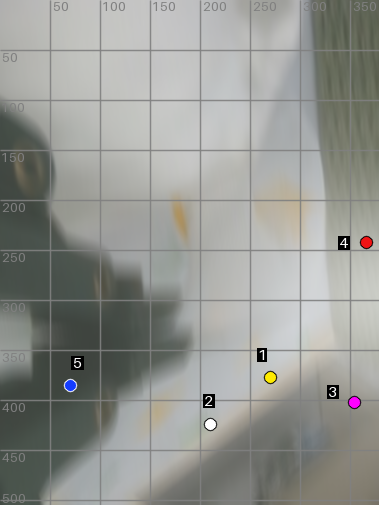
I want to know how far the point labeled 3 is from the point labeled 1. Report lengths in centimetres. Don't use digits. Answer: one hundred fifty-four centimetres
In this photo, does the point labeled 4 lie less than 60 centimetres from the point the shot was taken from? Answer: yes
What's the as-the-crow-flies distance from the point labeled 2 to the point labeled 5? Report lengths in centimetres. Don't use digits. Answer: thirty-nine centimetres
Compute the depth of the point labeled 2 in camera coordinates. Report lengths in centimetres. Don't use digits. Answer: forty-one centimetres
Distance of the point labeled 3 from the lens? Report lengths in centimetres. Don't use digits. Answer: one hundred sixty-nine centimetres
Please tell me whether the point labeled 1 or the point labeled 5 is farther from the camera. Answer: the point labeled 1
